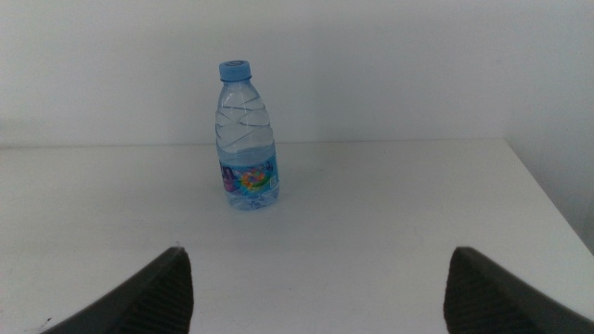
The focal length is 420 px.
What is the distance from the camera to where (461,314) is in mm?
108

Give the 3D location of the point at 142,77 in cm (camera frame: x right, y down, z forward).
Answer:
(-22.4, -13.9, 63.6)

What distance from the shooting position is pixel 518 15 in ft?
1.78

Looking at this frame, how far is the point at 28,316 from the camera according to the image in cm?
35.4

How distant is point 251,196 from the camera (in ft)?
1.55

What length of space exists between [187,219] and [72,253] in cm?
11.9

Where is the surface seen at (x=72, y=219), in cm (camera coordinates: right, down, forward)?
(-25.6, 5.9, 49.4)

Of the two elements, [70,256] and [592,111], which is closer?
[70,256]

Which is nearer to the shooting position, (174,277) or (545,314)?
(545,314)

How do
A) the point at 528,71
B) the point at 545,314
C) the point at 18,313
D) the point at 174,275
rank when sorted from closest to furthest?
the point at 545,314
the point at 174,275
the point at 18,313
the point at 528,71

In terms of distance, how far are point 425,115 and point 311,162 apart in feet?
0.61

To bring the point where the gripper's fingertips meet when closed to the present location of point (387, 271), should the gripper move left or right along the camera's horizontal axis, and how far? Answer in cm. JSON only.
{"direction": "right", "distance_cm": 8.0}

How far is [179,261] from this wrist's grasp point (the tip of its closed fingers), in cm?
3.9

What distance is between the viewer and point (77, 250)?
436 millimetres

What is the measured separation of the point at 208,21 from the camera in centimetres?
58.6

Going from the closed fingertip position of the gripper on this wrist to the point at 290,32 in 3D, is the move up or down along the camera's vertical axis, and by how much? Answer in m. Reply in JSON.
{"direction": "up", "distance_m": 0.222}

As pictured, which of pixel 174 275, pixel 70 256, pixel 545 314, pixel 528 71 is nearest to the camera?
pixel 545 314

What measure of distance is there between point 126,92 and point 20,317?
38.5 centimetres

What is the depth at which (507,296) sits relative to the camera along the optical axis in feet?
0.29

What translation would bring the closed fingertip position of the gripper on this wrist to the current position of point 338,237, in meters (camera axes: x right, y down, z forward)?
(0.041, 0.038, 0.312)

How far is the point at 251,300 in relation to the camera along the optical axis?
14.00 inches

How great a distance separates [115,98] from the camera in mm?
659

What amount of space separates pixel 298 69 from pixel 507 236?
349 mm

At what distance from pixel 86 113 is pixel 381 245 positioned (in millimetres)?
519

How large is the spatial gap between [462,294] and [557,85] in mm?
592

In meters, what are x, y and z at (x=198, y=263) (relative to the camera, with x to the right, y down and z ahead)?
(-0.090, 0.091, 0.407)

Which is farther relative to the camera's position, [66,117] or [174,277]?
[66,117]
